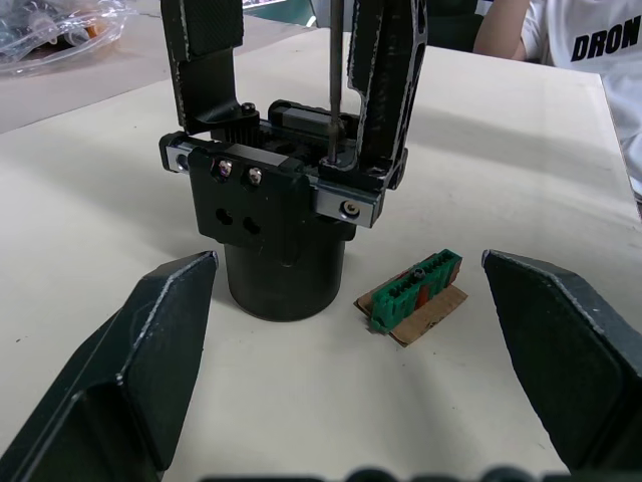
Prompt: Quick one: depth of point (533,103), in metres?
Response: 0.388 m

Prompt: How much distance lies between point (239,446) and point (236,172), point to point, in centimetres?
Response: 7.9 cm

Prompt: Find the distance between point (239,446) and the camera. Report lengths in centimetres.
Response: 11.5 cm

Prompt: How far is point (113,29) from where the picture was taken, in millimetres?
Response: 420 mm

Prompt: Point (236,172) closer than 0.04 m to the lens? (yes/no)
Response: No

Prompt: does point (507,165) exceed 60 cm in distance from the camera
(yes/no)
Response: No

